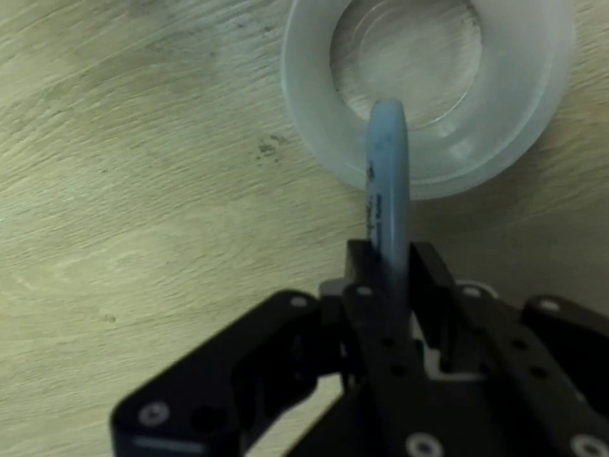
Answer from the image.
Query: Is the pen near (x=386, y=158)'s width under 0.03 m? Answer yes or no.
Result: Yes
Query: Guess the length of the pen near (x=386, y=158).
Result: 0.066 m
